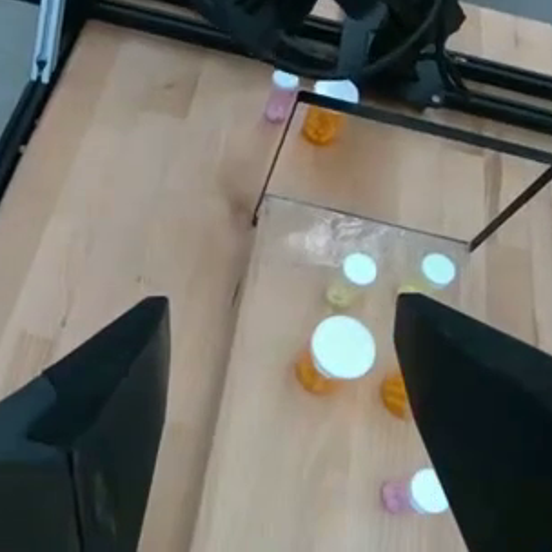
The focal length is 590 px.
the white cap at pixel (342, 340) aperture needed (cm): 5
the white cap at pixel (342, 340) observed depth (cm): 41
